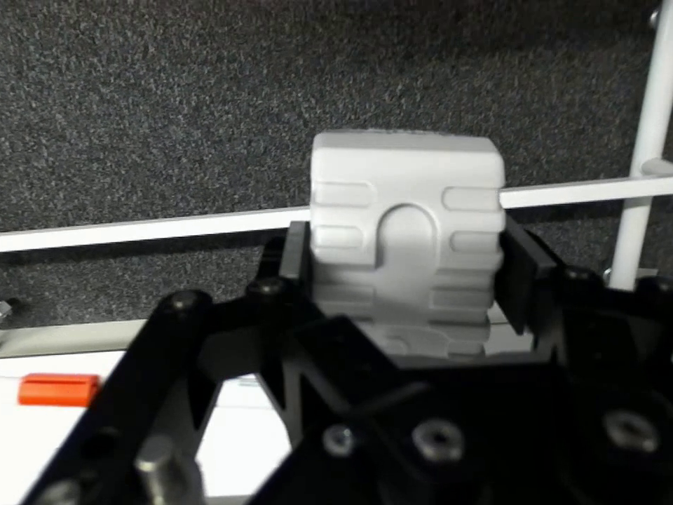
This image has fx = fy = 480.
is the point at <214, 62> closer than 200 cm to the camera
Yes.

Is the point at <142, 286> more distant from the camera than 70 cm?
Yes.

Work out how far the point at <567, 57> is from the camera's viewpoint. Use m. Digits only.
0.828

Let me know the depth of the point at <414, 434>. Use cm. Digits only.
7.4

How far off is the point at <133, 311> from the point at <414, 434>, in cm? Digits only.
107.5

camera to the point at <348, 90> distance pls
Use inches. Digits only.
33.6

